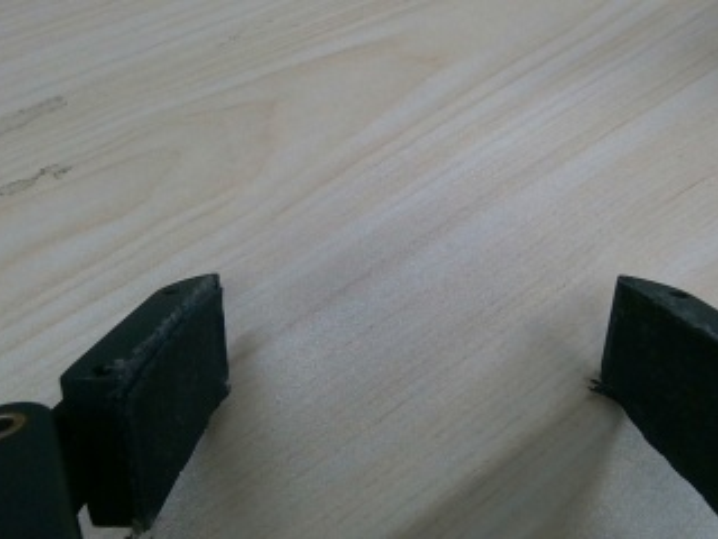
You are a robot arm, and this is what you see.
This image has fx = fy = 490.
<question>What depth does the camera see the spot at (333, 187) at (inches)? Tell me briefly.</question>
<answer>Seen from the camera, the spot at (333, 187) lies at a depth of 5.1 in.</answer>
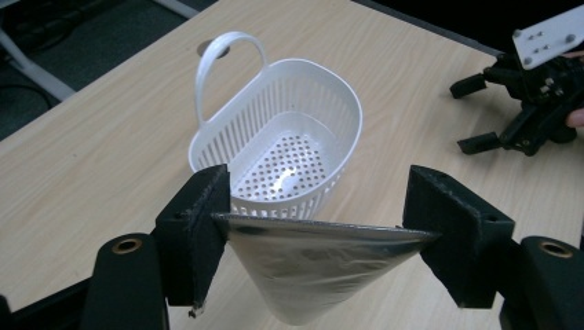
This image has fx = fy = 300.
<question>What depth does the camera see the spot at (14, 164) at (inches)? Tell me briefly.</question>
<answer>Seen from the camera, the spot at (14, 164) lies at a depth of 13.4 in.</answer>
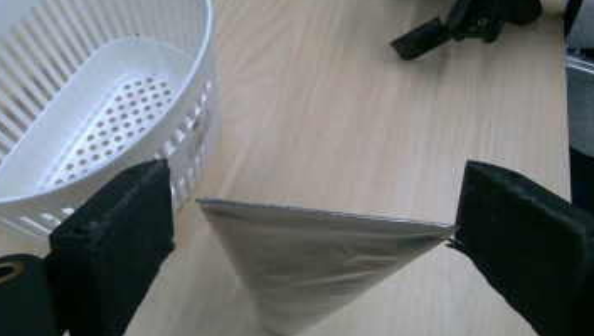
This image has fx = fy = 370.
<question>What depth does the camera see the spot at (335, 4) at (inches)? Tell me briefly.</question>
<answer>Seen from the camera, the spot at (335, 4) lies at a depth of 13.1 in.</answer>
